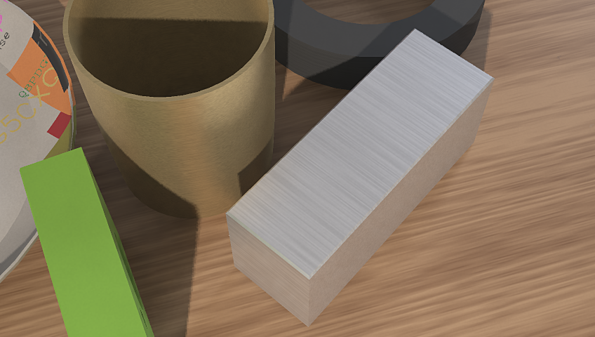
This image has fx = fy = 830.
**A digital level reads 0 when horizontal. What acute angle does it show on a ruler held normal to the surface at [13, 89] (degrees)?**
90

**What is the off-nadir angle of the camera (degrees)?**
31

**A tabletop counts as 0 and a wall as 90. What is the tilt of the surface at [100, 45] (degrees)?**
89

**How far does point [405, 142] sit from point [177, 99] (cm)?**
8.5

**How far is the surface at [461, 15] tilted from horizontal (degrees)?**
0

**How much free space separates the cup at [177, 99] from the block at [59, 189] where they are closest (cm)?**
1.4

